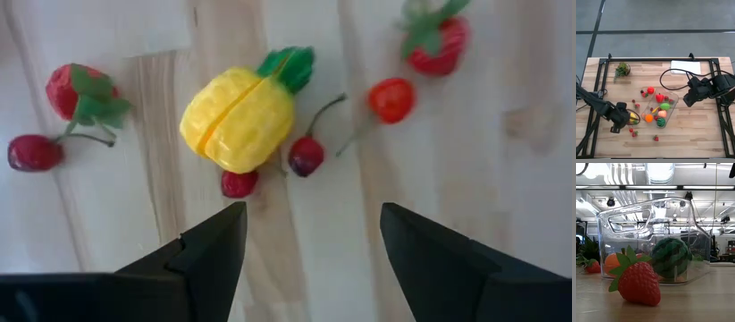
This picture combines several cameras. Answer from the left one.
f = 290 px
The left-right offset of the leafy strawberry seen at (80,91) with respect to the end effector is 11 centimetres left.
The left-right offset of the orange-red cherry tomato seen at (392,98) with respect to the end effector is 5 centimetres right.
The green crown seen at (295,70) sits 8 centimetres from the gripper's fingertips.
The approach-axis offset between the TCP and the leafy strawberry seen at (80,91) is 5 centimetres.
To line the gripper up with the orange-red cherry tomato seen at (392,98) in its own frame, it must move 4 centimetres up.
